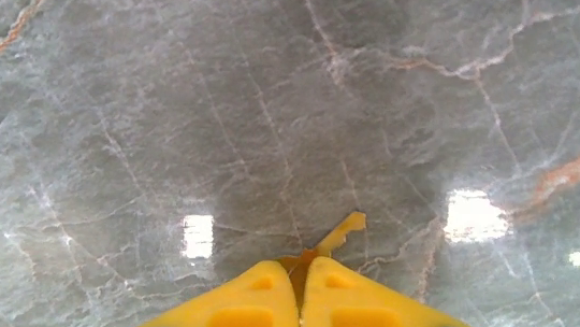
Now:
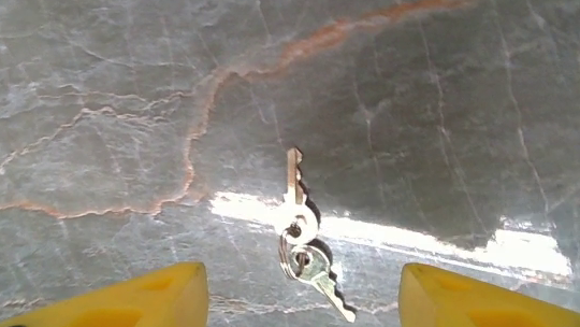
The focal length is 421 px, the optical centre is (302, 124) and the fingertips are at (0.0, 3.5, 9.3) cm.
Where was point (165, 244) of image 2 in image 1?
out of view
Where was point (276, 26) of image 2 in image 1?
[528, 150]
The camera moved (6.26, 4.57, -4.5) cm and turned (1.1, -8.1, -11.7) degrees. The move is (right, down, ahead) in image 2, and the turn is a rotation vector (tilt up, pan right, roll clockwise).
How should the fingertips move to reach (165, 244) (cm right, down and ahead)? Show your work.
Match in image 1: out of view, so can't triangulate
Depth by eye ~ 14.7 cm
Right of the camera = (x - centre x) * depth / focal length = (165 - 302) * 14.7 / 421 = -4.8 cm
Down from the camera = (y - centre y) * depth / focal length = (244 - 124) * 14.7 / 421 = 4.2 cm
Offset = (right, down, depth) - fingertips = (-4.8, 4.2, 14.7) - (0.0, 3.5, 9.3) = (-4.8, 0.7, 5.4) cm
Between the fingers? no
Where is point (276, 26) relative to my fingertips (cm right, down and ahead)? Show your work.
Match in image 1: (528, 150)
Lens distortion: small
With the camera's turn undone = (528, 150) rotated by (-1.1, 8.1, 11.7) degrees = (600, 217)
Parallax in x = 600 - 276 = 324 px
Pixels from centre = 600 - 302 = 298 px
Depth = (focal length * move right - pixels from centre * move ahead) / parallax = (421 * 6.26 - 298 * (-4.5)) / 324 = (2635.46 - (-1341)) / 324 = 3976.46 / 324 = 12.3 cm
Right of the camera = (x - centre x) * depth / focal length = (276 - 302) * 12.3 / 421 = -0.8 cm
Down from the camera = (y - centre y) * depth / focal length = (26 - 124) * 12.3 / 421 = -2.9 cm
Offset = (right, down, depth) - fingertips = (-0.8, -2.9, 12.3) - (0.0, 3.5, 9.3) = (-0.8, -6.4, 3.0) cm
Between the fingers? no
